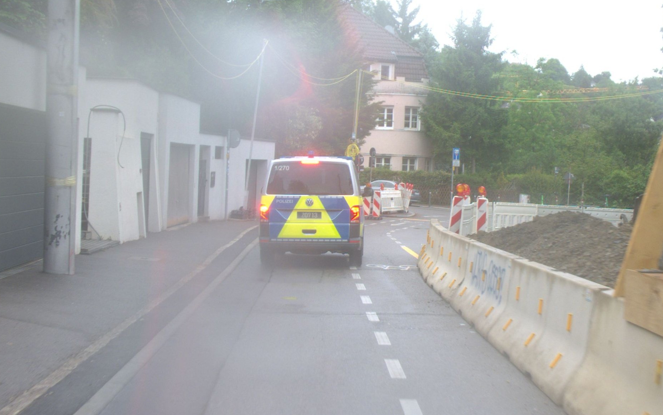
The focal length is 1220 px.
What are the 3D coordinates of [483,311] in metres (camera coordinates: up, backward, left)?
(-1.12, -13.28, -1.65)

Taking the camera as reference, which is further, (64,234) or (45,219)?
(45,219)

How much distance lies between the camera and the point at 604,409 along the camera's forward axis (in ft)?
24.4

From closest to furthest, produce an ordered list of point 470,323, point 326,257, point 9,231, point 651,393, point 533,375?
point 651,393
point 533,375
point 470,323
point 9,231
point 326,257

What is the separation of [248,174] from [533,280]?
30.6m

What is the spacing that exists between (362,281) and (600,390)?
35.2 feet

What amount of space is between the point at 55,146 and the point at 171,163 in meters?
14.0

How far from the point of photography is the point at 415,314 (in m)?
13.9

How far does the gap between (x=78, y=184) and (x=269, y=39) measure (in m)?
25.5

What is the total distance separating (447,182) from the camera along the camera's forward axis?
242 feet

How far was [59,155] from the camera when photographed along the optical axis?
16.9 meters

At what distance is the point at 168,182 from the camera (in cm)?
3051

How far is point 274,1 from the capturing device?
49.7 metres

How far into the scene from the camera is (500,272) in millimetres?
13238

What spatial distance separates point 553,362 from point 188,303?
629cm

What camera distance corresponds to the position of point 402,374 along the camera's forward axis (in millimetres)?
9529

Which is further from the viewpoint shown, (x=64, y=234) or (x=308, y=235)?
(x=308, y=235)

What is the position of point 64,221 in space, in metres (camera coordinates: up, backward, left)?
(-0.20, -16.93, 3.70)

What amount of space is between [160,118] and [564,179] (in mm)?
49140

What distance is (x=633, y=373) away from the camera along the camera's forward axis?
24.0 feet

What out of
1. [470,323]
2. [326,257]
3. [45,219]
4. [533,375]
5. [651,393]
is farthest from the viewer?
[326,257]

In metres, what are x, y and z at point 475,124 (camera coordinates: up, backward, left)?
(5.00, -74.49, -8.77)

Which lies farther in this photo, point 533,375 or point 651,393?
point 533,375
